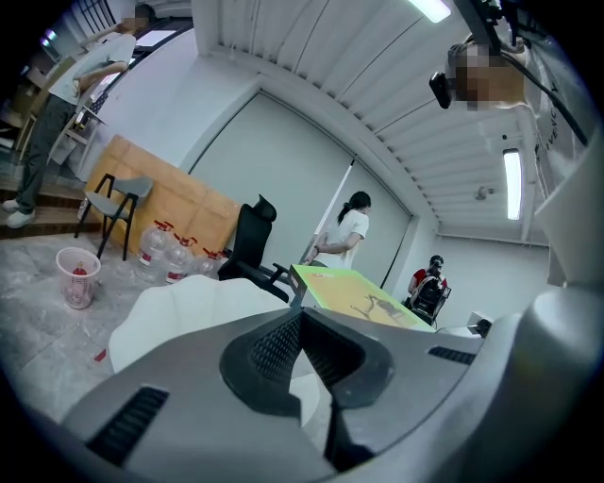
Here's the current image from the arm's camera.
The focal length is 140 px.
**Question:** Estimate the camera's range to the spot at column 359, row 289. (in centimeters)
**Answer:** 19.9 cm.

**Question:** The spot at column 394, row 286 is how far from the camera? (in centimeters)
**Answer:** 206.4 cm.

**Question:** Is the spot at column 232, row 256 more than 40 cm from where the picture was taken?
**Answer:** Yes.

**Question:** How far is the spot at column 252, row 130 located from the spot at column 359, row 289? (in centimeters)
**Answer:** 194.2 cm.

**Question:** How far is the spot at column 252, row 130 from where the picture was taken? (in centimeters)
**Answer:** 139.5 cm.

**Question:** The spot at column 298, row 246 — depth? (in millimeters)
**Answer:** 1685 mm.

